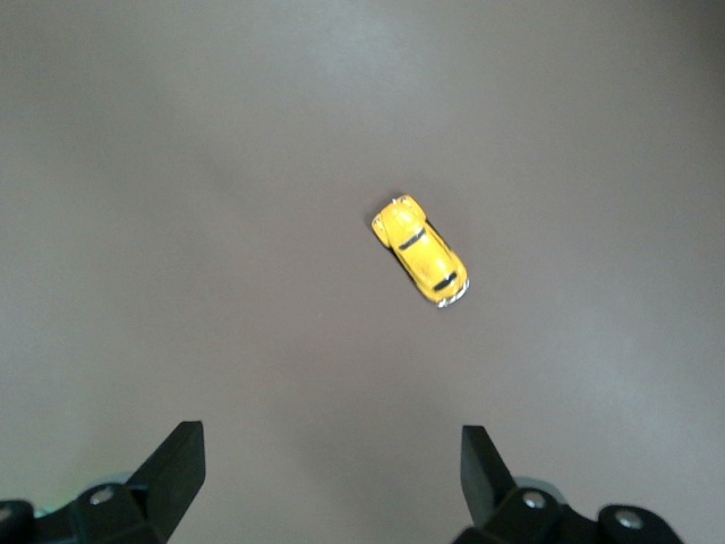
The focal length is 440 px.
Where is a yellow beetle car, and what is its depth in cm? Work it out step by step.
Pixel: (401, 227)
Opposite edges: (386, 206), (459, 297)
Apparent span = sqrt((459 - 386)^2 + (297 - 206)^2) = 117 px
Physical span ≈ 10.9 cm
Depth = focal length * physical span / apparent span = 440 * 10.9 / 117 = 41.0 cm
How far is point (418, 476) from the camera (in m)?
0.458
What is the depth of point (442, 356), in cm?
43.8
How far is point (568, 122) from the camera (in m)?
0.398
